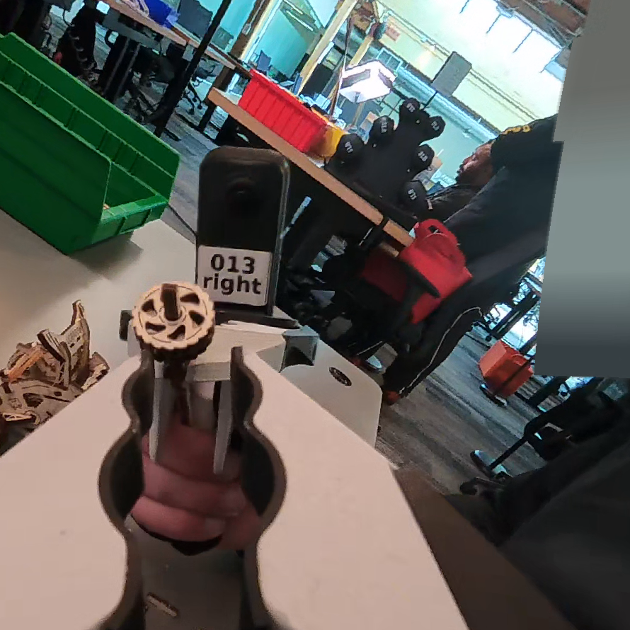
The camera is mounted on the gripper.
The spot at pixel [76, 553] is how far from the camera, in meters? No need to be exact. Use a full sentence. The spot at pixel [76, 553] sits 0.07 m from the camera.
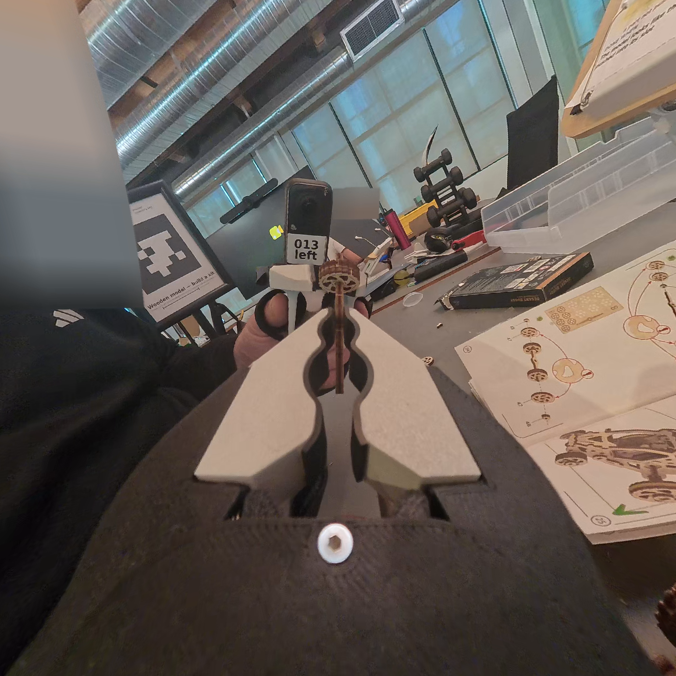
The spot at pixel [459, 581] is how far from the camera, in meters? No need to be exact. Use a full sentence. The spot at pixel [459, 581] sits 0.05 m from the camera.
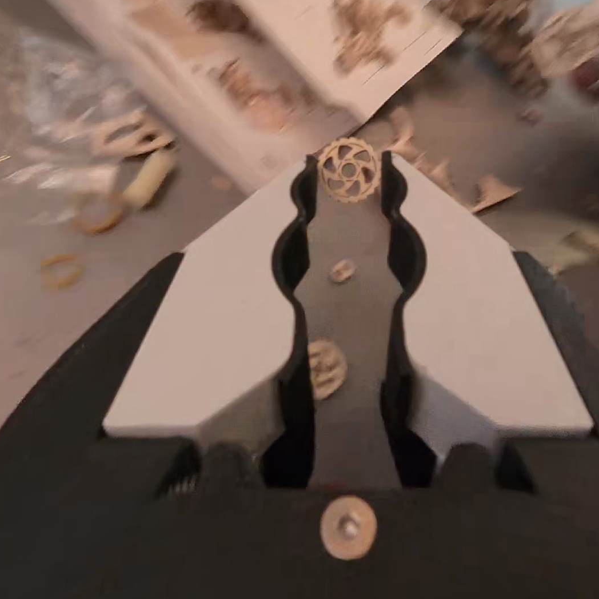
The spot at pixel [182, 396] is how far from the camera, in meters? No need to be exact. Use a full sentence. The spot at pixel [182, 396] sits 0.07 m from the camera.
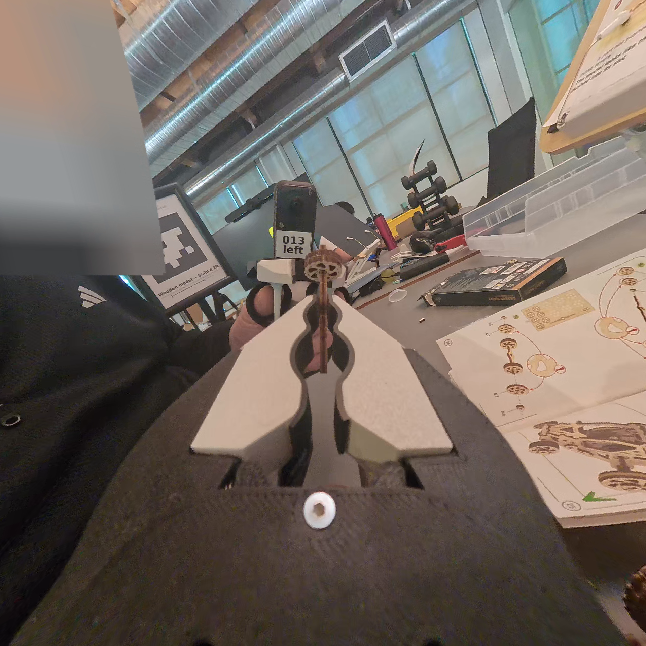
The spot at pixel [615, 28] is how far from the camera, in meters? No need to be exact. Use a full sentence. The spot at pixel [615, 28] sits 0.25 m from the camera.
